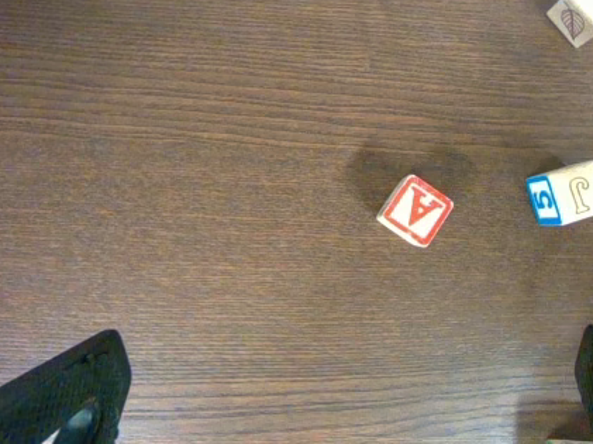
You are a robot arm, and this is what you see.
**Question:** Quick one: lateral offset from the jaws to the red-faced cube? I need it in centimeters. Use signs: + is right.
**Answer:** +3

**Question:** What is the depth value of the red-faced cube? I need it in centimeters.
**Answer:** 25

